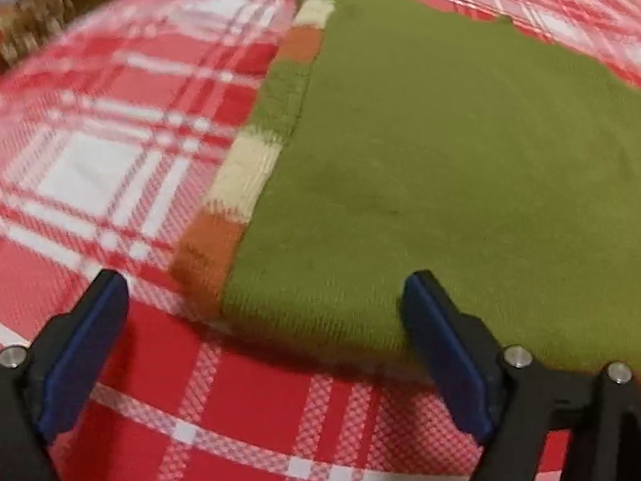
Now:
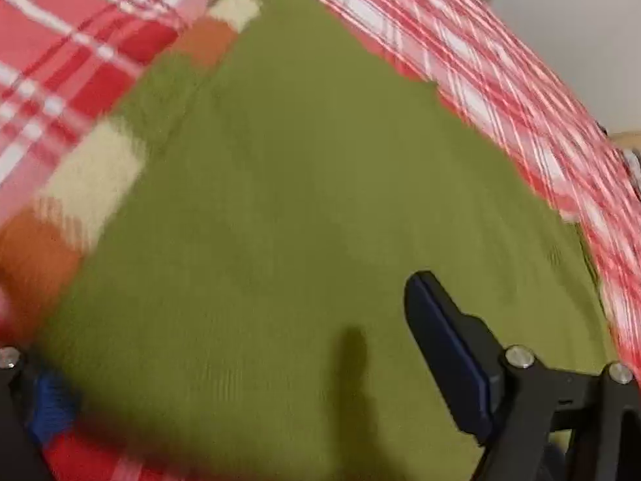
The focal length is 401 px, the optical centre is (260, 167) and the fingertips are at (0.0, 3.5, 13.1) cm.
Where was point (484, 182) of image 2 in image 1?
[579, 89]
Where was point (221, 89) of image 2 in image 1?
[325, 77]
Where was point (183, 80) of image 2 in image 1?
[293, 79]
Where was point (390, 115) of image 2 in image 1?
[474, 55]
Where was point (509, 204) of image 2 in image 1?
[611, 104]
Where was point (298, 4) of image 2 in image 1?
out of view
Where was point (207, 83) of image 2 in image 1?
[312, 75]
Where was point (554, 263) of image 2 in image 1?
out of view
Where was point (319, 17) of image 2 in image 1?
out of view
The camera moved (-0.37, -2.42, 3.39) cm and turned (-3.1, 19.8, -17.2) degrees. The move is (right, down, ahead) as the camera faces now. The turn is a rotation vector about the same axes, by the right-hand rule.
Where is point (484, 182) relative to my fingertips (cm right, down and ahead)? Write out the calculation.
In image 1: (579, 89)
Lens distortion: too large to triangulate
Estimated depth: about 25.5 cm
Right of the camera: about 16.1 cm
Down from the camera: about 1.1 cm
Offset = (right, down, depth) - fingertips = (16.1, 1.1, 25.5) - (0.0, 3.5, 13.1) = (16.1, -2.4, 12.4) cm
Would closing now pinch that exact spot? no
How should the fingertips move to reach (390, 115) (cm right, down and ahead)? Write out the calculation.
In image 1: (474, 55)
Lens distortion: too large to triangulate
Estimated depth: about 22.4 cm
Right of the camera: about 7.6 cm
Down from the camera: about -3.0 cm
Offset = (right, down, depth) - fingertips = (7.6, -3.0, 22.4) - (0.0, 3.5, 13.1) = (7.6, -6.5, 9.3) cm
Would closing now pinch that exact spot? no
